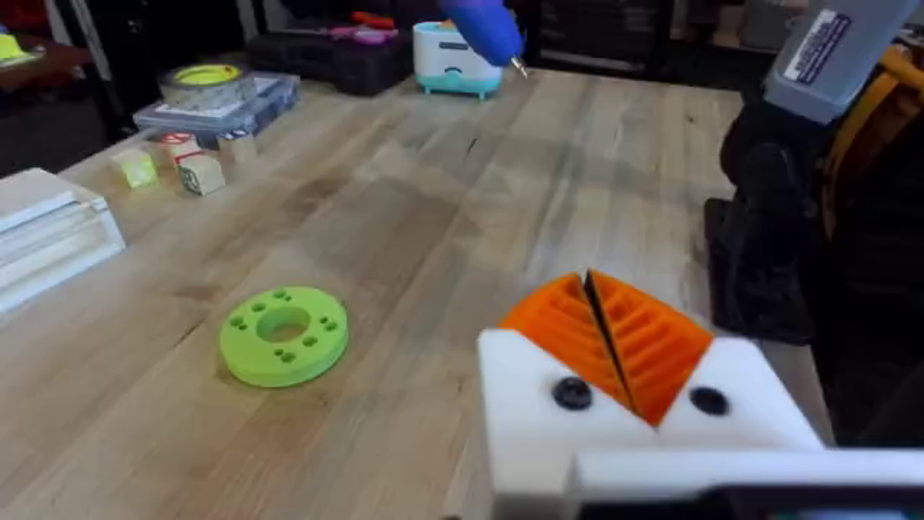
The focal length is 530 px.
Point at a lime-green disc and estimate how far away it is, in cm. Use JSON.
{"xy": [283, 337], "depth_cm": 39.1}
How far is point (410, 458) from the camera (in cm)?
31.8
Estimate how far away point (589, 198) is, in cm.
57.1
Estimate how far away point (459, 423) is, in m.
0.338
